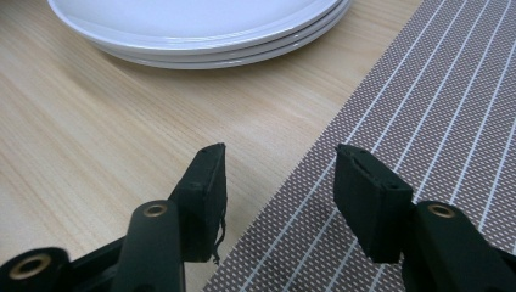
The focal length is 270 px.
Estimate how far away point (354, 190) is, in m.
0.078
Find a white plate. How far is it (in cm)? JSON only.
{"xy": [235, 54], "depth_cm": 13.5}
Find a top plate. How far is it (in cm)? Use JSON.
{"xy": [166, 27], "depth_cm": 17.8}
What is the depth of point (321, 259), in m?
0.105
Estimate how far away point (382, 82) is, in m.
0.153
